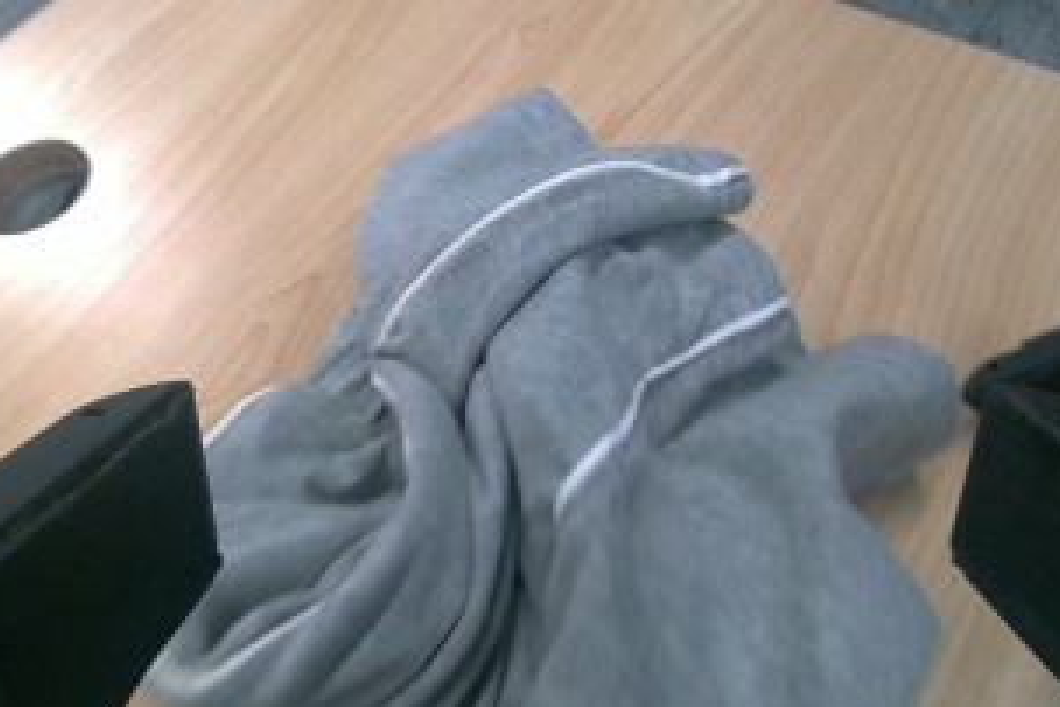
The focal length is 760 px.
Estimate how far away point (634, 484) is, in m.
0.161
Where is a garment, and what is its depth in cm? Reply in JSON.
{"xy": [582, 526], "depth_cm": 14.7}
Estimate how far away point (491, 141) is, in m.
0.225
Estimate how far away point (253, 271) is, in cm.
27.5
